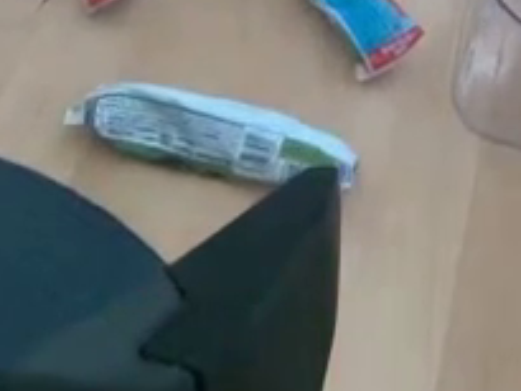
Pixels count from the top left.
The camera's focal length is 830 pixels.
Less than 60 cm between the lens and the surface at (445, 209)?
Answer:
Yes.
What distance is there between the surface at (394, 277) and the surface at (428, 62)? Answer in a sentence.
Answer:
I get 12.6 cm.
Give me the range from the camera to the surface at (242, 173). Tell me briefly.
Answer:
Around 39.6 cm.
